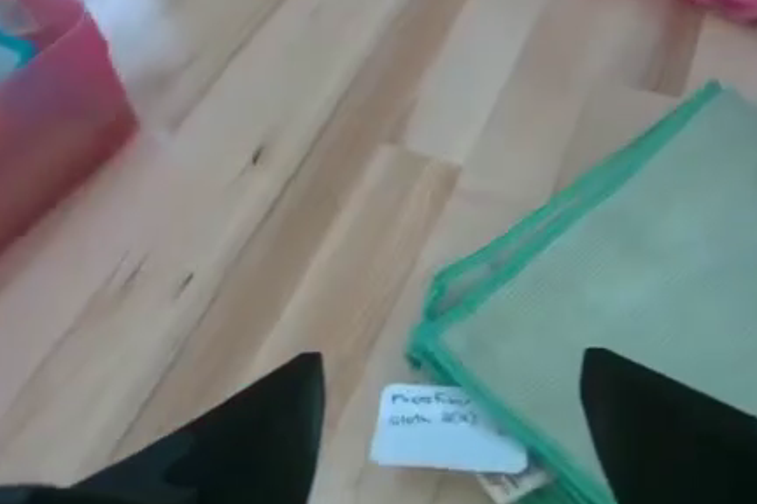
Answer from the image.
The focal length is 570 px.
**Question:** How far sideways must you move the gripper to be aligned with the green towel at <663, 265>?
A: left 10.0 centimetres B: right 10.0 centimetres
**Answer:** B

**Question:** wrist camera vertical offset from the gripper axis to the small white tag at <437, 434>
A: up 6.2 centimetres B: down 6.2 centimetres
**Answer:** B

**Question:** How much farther forward along the tool axis is the small white tag at <437, 434> than the fingertips?
A: 6.8 centimetres B: 4.0 centimetres
**Answer:** A

